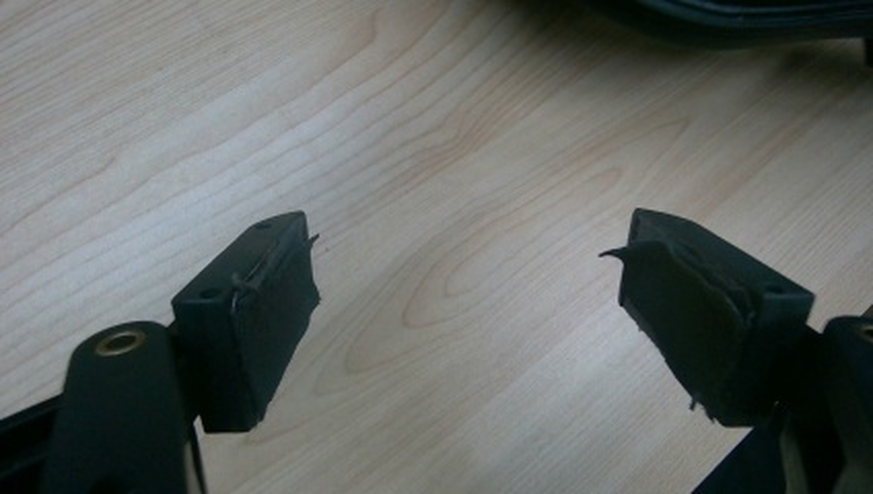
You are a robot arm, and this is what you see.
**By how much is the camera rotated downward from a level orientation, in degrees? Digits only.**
76

